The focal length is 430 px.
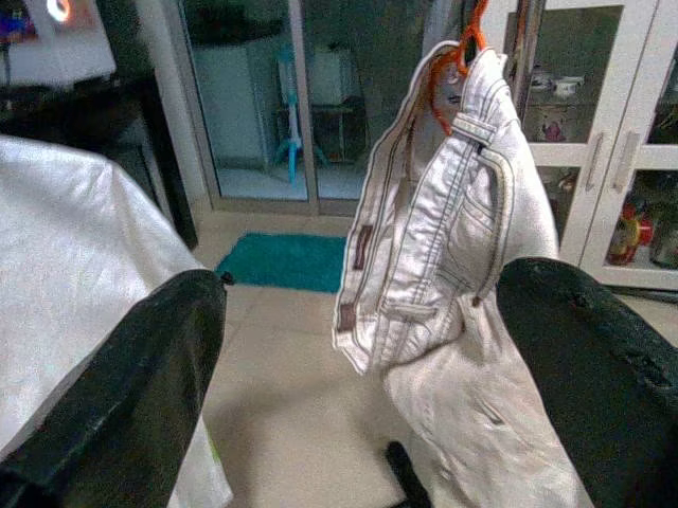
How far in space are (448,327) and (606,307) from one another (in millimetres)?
298

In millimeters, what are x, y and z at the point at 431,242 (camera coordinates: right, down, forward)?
(76, -6, 346)

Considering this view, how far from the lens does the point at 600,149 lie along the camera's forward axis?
1.021 m

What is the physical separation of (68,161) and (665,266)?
4.486ft

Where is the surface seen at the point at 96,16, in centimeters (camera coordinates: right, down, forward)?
(-60.9, -59.2, 108.7)

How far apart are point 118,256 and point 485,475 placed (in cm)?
37.8

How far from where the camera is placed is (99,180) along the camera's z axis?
38.7 cm

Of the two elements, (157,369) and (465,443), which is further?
(465,443)

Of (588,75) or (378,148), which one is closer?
(378,148)

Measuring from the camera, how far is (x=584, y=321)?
7.3 cm

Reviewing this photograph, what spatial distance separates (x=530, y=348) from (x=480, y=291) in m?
0.237

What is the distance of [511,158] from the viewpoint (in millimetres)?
285

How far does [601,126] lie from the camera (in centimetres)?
99.8

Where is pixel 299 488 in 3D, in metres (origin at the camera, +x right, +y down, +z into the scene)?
(-0.075, 0.470, 0.843)

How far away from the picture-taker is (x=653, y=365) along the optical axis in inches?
2.45

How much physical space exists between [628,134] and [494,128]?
0.917 metres

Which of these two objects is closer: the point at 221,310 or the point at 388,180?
the point at 221,310

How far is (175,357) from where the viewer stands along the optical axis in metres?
0.072

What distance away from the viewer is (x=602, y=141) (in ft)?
3.312

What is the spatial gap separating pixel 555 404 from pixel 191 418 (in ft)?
0.232

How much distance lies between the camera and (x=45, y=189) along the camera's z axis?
0.351 m

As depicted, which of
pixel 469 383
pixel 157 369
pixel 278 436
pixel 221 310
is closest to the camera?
pixel 157 369

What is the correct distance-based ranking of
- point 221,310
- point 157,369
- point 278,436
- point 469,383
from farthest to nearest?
point 278,436 > point 469,383 > point 221,310 > point 157,369
